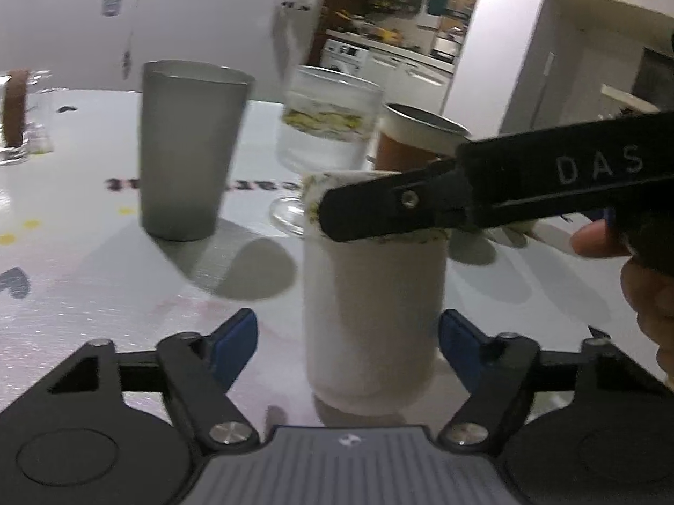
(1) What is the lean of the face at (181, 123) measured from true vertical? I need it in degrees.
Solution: 6 degrees
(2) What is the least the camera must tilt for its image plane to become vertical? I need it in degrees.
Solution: 30 degrees
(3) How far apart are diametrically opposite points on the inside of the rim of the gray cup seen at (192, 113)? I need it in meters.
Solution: 0.064 m
